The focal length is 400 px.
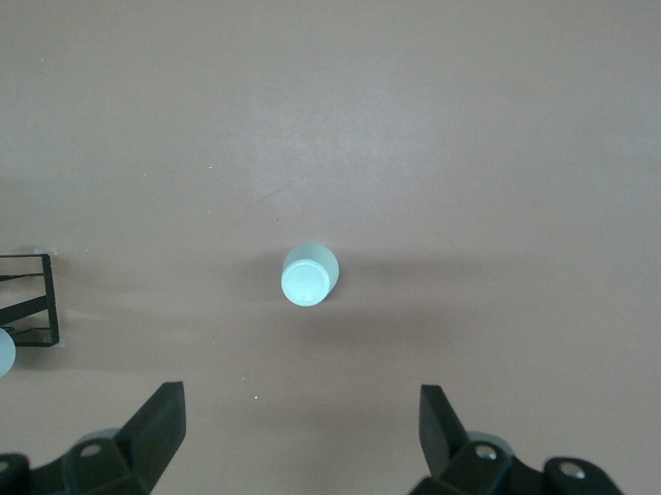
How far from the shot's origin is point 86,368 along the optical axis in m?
0.573

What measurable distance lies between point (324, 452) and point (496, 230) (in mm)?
398

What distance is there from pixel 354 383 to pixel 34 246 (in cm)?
48.6

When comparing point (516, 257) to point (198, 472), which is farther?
point (198, 472)

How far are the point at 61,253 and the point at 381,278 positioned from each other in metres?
0.445

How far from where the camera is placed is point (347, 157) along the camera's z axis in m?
0.522

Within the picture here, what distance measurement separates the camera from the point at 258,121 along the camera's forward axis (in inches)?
20.42

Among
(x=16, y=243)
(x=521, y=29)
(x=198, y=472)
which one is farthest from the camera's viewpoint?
(x=198, y=472)

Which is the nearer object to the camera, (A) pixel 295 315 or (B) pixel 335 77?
(B) pixel 335 77

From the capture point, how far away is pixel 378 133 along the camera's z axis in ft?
1.694

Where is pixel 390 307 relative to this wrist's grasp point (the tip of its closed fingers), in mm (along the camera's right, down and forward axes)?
(90, 21, 384)

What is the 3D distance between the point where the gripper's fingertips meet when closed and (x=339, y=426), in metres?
0.455

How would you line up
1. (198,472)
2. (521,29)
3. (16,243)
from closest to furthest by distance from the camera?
(521,29), (16,243), (198,472)

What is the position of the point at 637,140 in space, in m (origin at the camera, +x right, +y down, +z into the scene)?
(0.391, -0.139, 0.508)

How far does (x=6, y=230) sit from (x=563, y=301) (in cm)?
77.2

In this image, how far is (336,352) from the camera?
1.833ft

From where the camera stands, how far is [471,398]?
56.2 cm

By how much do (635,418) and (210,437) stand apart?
23.96 inches

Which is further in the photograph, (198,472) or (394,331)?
(198,472)

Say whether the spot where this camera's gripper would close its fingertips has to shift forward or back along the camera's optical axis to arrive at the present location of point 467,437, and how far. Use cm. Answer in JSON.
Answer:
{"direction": "back", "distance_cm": 4.7}

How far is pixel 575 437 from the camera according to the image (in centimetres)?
56.5

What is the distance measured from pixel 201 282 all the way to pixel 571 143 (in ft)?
1.714

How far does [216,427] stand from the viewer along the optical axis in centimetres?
58.0

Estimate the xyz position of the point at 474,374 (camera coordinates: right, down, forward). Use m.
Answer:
(0.198, 0.176, 0.557)

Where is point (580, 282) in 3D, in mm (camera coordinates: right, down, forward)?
(334, 45, 535)

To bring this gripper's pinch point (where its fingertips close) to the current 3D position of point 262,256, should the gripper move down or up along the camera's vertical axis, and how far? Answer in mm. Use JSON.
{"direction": "up", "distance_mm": 50}

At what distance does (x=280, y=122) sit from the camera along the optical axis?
0.518 meters
